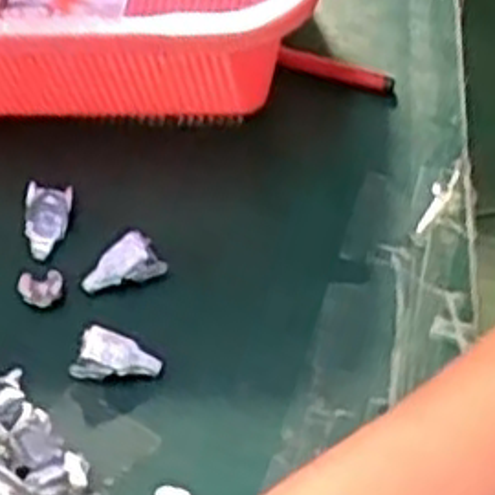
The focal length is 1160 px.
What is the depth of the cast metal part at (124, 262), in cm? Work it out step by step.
Edge pixels: (83, 291), (152, 245)
Actual size ≈ 3.3 cm
Apparent size = sqrt((152 - 83)^2 + (291 - 245)^2) = 83 px
Depth = focal length * actual size / apparent size = 1160 * 3.3 / 83 = 46.1 cm
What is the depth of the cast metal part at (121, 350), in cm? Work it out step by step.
Edge pixels: (79, 347), (160, 376)
Actual size ≈ 3.2 cm
Apparent size = sqrt((160 - 79)^2 + (376 - 347)^2) = 86 px
Depth = focal length * actual size / apparent size = 1160 * 3.2 / 86 = 43.2 cm
